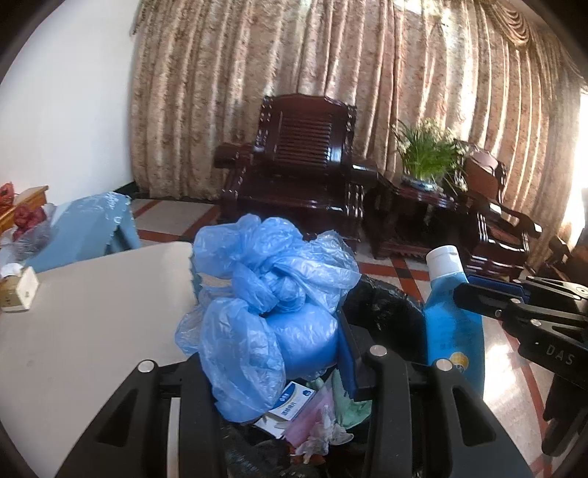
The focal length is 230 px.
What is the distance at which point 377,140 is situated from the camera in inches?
62.12

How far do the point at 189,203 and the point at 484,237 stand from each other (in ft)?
7.88

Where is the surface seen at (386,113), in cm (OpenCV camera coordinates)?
(73.3, -109.7, 144.8)

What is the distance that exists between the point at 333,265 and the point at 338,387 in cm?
39.0

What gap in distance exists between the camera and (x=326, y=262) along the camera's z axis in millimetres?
106

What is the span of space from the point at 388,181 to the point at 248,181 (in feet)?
2.83

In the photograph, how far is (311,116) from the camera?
1441 mm

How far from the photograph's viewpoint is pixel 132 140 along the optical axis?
5.587 feet

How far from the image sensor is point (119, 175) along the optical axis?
1761 millimetres

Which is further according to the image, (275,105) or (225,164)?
(275,105)

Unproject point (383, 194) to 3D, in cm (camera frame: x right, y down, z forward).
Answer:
(59.1, -37.1, 138.8)

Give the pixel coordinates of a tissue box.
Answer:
(17, 294)

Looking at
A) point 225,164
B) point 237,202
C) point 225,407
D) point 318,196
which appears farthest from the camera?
point 318,196

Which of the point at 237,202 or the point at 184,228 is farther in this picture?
the point at 184,228

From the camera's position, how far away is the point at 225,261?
9.6 centimetres

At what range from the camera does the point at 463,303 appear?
4.73 inches

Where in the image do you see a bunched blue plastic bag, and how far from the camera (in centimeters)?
[272, 305], 8.8 centimeters

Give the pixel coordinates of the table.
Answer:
(85, 320)

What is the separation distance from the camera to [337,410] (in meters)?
0.34

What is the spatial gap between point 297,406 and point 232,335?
1.178 feet
